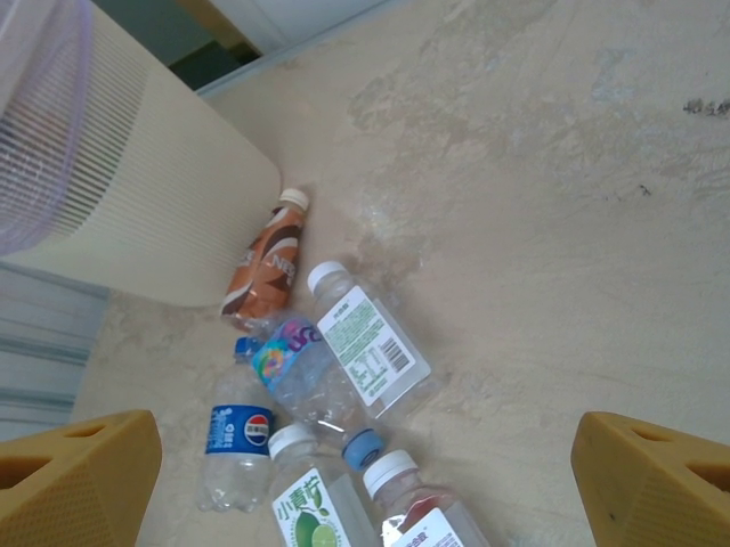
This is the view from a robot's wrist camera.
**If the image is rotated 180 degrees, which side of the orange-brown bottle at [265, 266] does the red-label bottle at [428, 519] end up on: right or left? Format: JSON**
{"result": "left"}

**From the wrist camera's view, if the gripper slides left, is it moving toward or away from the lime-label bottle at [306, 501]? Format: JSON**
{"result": "toward"}

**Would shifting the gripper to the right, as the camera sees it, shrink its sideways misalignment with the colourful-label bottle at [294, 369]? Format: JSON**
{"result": "no"}

